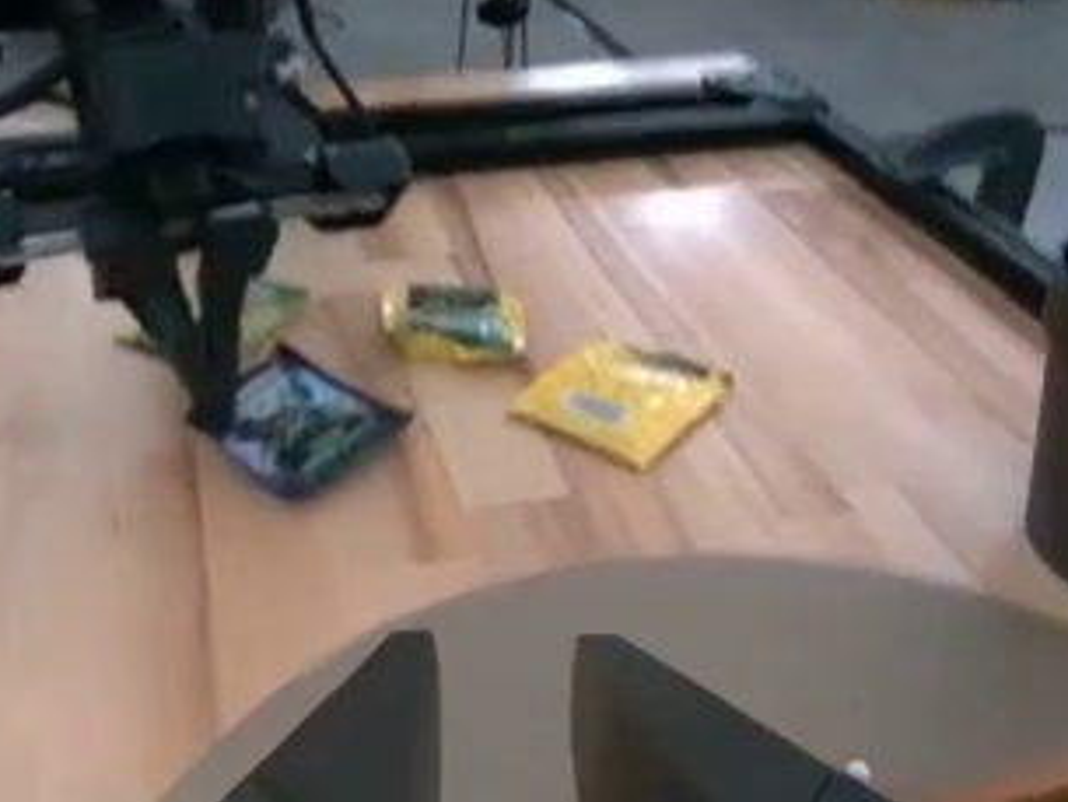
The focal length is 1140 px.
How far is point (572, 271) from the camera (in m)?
0.564
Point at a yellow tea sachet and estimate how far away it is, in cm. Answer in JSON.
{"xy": [621, 397], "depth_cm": 46.3}
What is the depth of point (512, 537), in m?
0.402
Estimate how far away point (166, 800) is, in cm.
31.3
